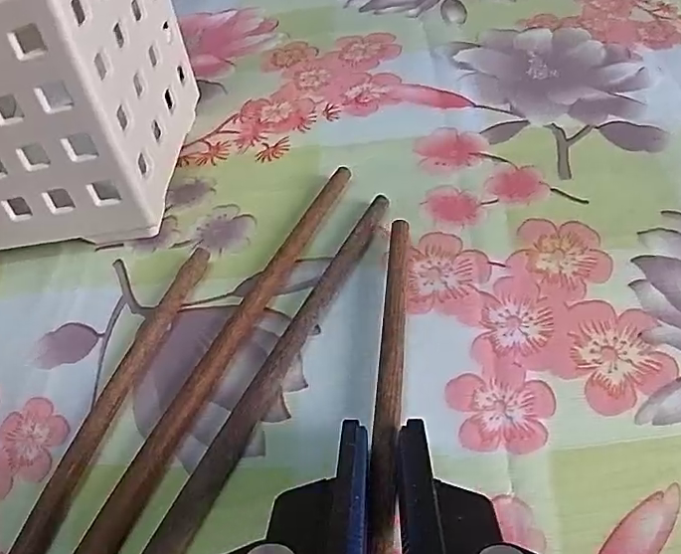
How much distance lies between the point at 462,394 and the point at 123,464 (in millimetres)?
86

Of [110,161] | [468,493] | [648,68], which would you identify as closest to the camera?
[468,493]

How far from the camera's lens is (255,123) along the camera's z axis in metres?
0.226

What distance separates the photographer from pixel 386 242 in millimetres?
177

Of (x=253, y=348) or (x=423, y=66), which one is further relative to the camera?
(x=423, y=66)

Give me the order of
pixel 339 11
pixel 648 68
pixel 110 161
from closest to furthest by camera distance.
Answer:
pixel 110 161 < pixel 648 68 < pixel 339 11

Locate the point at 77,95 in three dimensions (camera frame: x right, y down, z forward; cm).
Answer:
(-7.1, -4.8, 14.8)

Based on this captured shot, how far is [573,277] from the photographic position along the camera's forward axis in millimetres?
158

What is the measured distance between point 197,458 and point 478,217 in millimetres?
103

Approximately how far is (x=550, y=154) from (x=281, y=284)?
3.81 inches

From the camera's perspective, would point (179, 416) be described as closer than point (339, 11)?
Yes

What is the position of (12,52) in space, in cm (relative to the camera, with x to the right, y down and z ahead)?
(-8.6, -5.8, 13.6)

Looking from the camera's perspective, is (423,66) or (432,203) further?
(423,66)

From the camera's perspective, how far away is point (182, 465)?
14.1cm

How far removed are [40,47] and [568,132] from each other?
167mm

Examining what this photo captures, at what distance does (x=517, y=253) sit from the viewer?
167 millimetres

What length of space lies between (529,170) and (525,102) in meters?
0.039

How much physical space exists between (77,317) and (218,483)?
76 millimetres

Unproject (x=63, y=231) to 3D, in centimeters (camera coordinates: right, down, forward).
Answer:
(-9.2, -1.5, 18.9)

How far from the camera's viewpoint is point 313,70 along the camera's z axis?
0.806 feet

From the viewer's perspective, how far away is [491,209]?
0.179m

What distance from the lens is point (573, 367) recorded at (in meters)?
0.141

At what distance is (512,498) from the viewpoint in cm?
12.3
